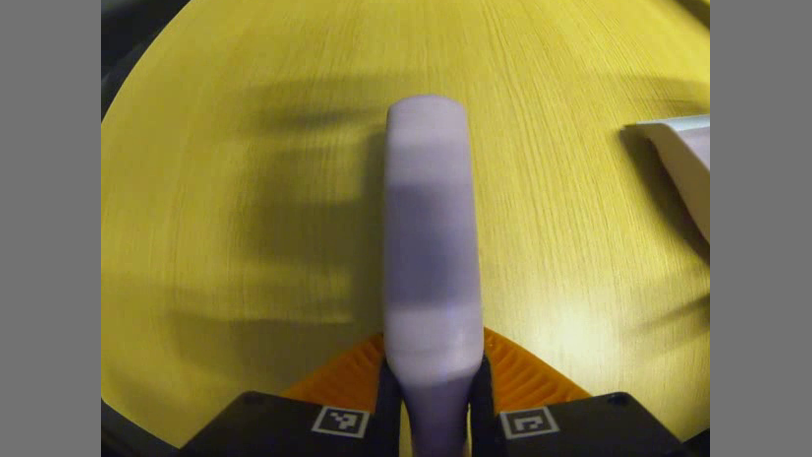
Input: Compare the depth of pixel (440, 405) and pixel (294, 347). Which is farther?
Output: pixel (294, 347)
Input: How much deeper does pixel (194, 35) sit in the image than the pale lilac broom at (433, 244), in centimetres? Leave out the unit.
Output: 11.3
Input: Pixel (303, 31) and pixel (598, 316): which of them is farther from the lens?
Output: pixel (303, 31)
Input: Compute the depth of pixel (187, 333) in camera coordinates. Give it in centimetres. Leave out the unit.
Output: 15.7
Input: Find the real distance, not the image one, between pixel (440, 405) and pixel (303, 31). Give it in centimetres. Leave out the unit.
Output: 30.3
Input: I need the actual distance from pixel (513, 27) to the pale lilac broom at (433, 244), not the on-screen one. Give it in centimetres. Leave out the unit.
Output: 21.8
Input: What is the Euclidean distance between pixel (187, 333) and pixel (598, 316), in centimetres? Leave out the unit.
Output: 24.7
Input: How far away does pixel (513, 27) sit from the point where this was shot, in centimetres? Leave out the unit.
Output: 19.4
